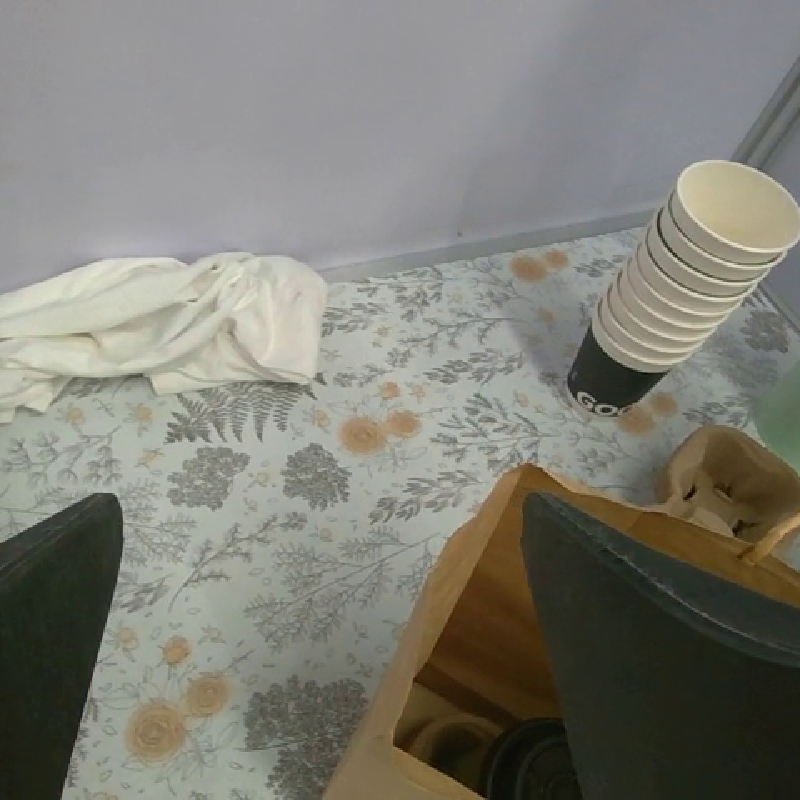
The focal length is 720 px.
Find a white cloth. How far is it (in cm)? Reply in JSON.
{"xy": [205, 324], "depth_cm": 62.1}
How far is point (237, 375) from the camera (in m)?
0.65
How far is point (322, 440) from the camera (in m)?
0.63
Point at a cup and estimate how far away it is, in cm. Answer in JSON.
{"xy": [735, 209], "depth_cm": 51.1}
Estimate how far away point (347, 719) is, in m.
0.51
